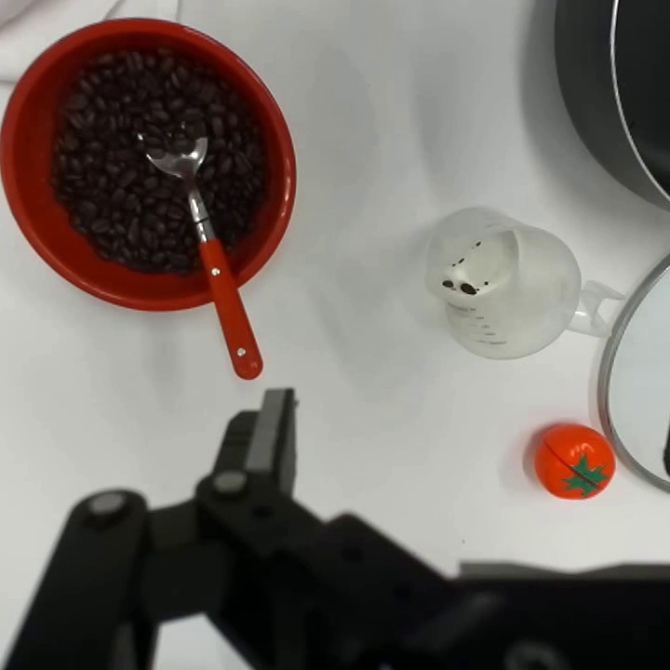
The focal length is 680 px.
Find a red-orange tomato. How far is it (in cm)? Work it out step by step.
Position in the image: (575, 457)
Edge pixels: (535, 461), (614, 461)
Apparent size = 614 - 535 = 79 px
Real size ≈ 5.8 cm
Depth = focal length × real size / apparent size = 680 × 5.8 / 79 = 49.9 cm
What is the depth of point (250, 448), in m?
0.129
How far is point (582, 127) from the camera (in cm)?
40.9
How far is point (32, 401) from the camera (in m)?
0.499
